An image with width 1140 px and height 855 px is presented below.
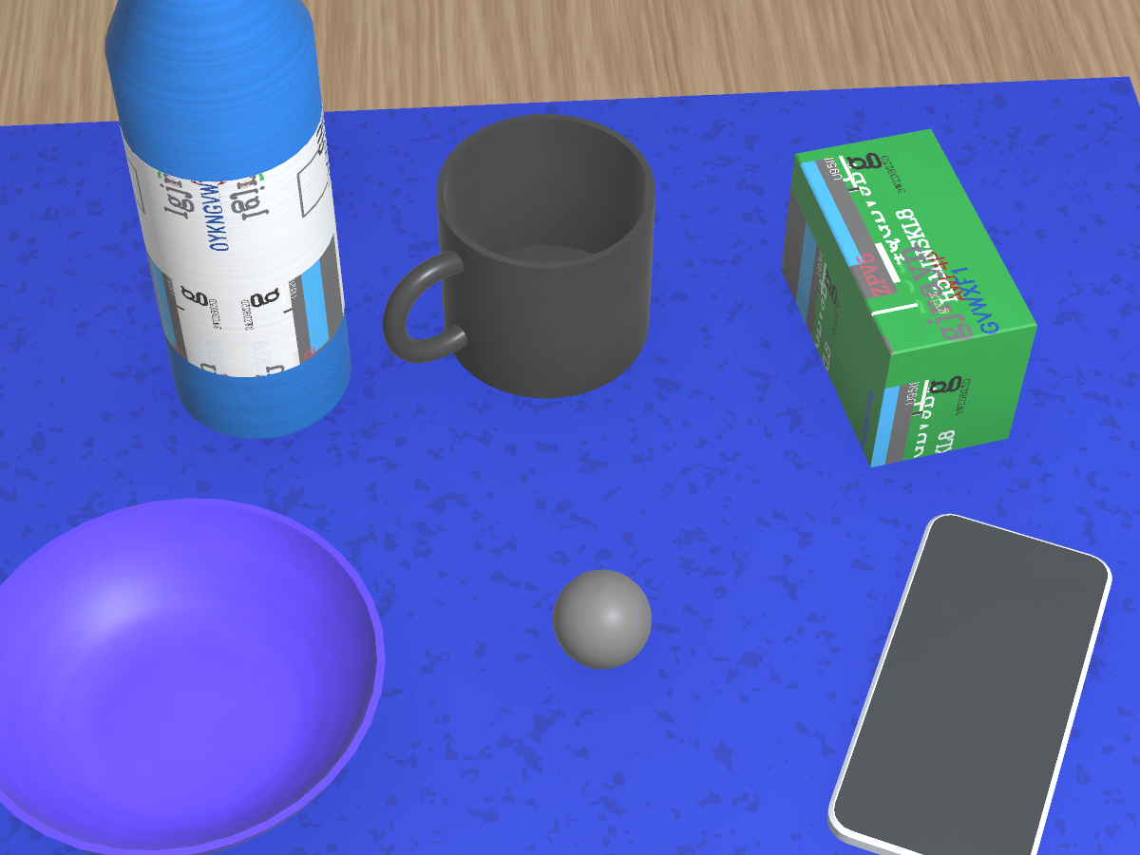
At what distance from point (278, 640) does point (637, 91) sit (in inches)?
49.11

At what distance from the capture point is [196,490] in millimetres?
890

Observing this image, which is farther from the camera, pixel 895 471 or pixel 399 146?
pixel 399 146

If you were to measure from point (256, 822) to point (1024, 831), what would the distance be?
0.277 m

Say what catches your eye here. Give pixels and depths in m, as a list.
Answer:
- mug (540, 218): 0.961 m
- ball (601, 619): 0.809 m

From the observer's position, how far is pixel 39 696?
31.99 inches

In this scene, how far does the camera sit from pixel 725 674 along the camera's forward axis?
2.738 ft

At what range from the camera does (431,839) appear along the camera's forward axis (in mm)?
789

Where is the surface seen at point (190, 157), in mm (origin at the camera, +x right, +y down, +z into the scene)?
(-138, -98, 782)

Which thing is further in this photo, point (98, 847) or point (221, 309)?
point (221, 309)

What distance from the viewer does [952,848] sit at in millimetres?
778

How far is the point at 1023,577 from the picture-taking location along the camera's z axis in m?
0.855

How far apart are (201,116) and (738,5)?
1383mm

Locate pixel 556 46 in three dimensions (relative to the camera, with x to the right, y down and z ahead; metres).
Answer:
(-0.013, -0.361, 2.045)

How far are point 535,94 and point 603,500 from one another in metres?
1.165

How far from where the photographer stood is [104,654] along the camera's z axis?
0.833 meters

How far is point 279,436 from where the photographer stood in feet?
2.980

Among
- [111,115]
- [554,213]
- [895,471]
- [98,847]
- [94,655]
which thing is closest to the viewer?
[98,847]
